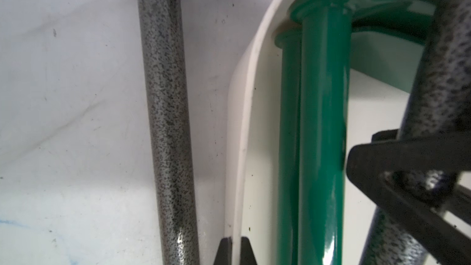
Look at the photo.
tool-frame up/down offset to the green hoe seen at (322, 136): Up: 1.6 in.
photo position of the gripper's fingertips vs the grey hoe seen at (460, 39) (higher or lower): Lower.
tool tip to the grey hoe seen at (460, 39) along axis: 0.6 in.
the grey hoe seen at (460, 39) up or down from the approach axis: Up.
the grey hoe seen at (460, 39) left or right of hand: Right.
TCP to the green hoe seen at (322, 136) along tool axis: 0.9 in.
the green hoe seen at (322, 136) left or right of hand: Right.
